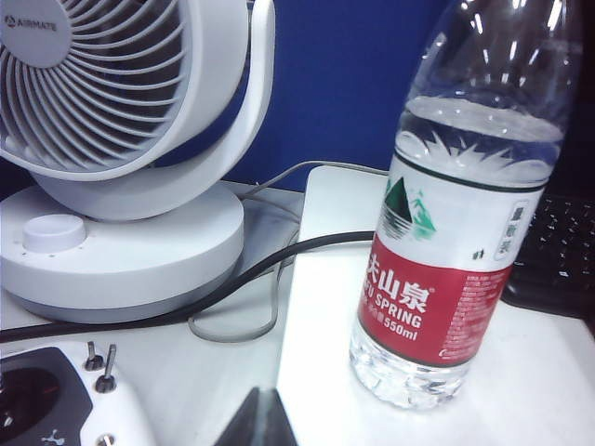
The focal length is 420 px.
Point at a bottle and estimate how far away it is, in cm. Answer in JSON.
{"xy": [482, 124], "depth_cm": 15.5}
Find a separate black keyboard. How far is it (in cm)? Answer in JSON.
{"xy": [552, 278], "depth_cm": 31.5}
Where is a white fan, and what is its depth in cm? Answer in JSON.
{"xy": [110, 83], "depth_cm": 26.2}
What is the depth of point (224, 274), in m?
0.36
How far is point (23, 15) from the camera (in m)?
0.26
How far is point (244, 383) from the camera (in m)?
0.29
